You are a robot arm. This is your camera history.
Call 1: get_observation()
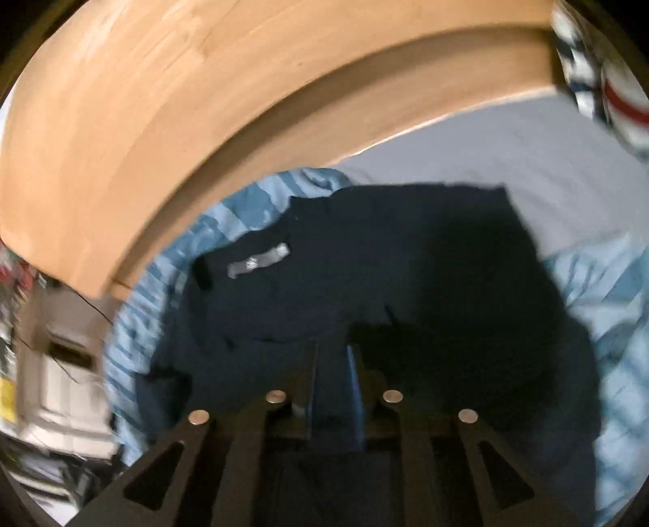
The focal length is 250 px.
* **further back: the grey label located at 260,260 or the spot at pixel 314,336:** grey label located at 260,260
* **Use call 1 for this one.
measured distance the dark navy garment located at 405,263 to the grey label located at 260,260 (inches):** 6
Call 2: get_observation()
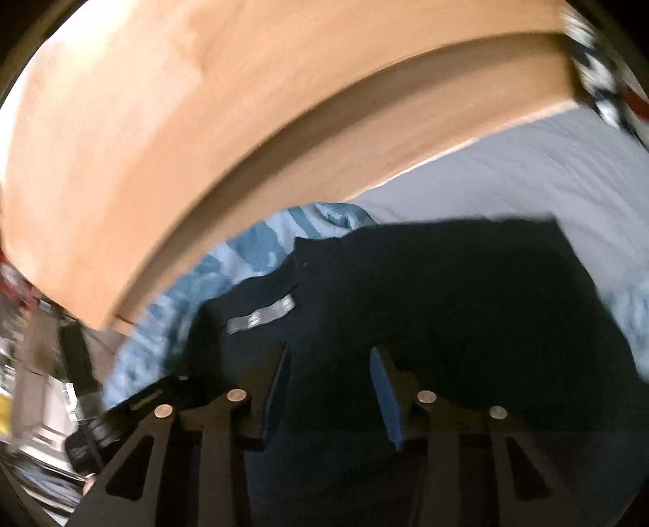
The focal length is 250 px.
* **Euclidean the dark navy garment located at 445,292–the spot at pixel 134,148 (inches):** 12
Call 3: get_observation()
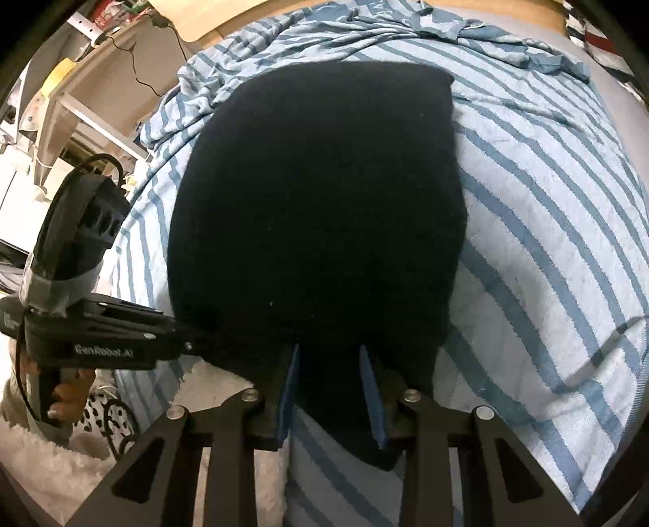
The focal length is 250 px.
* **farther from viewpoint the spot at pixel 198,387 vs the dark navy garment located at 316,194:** spot at pixel 198,387
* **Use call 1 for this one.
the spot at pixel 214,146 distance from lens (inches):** 9
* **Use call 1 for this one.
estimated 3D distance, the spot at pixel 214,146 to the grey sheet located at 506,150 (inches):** 12
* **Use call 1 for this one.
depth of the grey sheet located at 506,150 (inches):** 7
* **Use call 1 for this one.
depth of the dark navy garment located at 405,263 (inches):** 7
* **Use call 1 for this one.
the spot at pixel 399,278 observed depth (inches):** 7
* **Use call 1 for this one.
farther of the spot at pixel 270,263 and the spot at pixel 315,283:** spot at pixel 270,263
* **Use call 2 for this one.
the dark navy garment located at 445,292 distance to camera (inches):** 6
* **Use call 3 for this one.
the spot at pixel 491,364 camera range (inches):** 4
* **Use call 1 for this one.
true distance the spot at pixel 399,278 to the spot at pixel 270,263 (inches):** 5
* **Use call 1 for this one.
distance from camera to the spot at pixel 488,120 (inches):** 8
